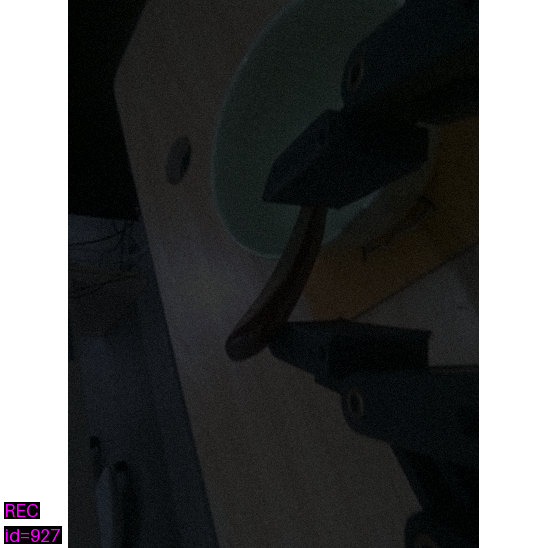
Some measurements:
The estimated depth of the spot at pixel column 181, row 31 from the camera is 40.6 centimeters.
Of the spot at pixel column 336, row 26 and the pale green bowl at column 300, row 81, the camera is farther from the pale green bowl at column 300, row 81.
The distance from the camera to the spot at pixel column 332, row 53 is 19.7 centimeters.
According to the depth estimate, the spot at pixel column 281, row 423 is 24.4 centimeters from the camera.
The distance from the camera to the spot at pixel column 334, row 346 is 7.2 centimeters.
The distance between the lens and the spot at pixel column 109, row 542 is 143.8 centimeters.
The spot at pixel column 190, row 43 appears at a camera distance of 39.1 centimeters.
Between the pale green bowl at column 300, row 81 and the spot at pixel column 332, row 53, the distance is 2.3 centimeters.
